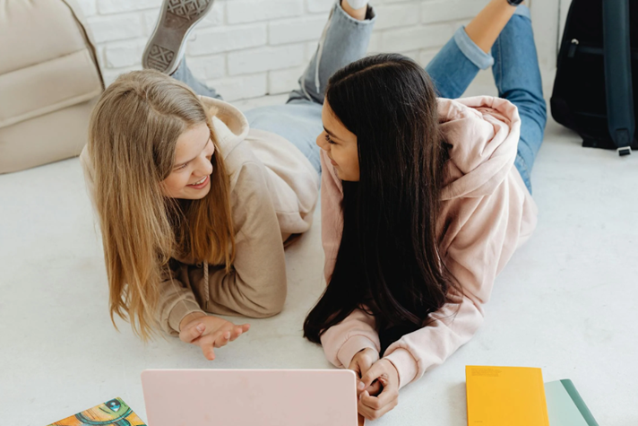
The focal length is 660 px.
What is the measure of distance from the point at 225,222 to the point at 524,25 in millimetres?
922

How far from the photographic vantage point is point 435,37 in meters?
2.26

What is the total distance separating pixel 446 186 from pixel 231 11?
122 cm

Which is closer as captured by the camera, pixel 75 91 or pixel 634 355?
pixel 634 355

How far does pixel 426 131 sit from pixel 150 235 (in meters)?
0.45

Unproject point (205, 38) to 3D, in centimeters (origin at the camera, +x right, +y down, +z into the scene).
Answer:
(-34, -53, 201)

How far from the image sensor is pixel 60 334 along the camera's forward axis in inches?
47.4

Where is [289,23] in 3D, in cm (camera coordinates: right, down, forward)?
(-9, -59, 207)

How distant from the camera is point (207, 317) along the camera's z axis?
113 cm

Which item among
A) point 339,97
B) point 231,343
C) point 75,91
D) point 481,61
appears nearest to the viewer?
point 339,97

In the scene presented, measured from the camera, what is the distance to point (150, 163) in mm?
977

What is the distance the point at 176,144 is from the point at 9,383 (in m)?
0.50

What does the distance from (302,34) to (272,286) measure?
115 centimetres

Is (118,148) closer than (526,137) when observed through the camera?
Yes

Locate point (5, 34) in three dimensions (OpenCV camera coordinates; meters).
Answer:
(-0.76, -0.43, 1.61)

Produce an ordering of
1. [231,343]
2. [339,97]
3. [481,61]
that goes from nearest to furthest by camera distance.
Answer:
[339,97]
[231,343]
[481,61]

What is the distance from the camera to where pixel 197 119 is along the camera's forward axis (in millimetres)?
1009

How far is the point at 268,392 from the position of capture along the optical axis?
81cm

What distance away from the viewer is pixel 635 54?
63.2 inches

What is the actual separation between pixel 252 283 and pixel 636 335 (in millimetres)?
659

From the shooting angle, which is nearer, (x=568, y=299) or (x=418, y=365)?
(x=418, y=365)

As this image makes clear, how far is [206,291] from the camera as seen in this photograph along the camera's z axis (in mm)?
1210

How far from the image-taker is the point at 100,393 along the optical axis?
1.07m
